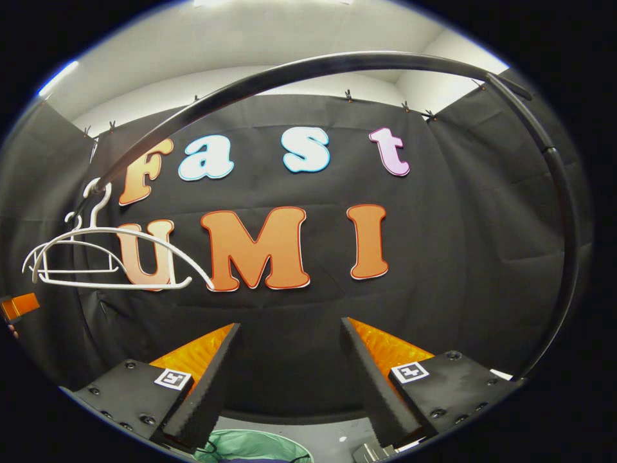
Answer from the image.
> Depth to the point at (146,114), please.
64.9 centimeters
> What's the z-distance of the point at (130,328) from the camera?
52.6 centimeters
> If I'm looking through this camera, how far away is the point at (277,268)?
69.2 centimeters
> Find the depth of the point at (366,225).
78.6 centimeters
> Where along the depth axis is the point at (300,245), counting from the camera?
72.2 centimeters
